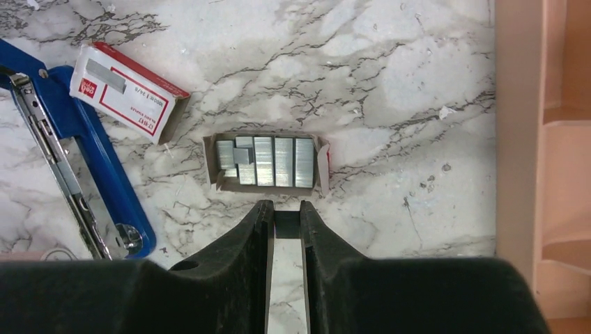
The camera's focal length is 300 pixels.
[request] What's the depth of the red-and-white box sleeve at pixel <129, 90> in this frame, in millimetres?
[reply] around 193 mm
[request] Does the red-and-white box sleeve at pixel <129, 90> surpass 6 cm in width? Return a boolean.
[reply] false
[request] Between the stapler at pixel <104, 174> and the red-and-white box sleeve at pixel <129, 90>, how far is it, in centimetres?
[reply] around 6.8 cm
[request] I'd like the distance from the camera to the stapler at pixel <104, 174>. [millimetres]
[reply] around 218 mm
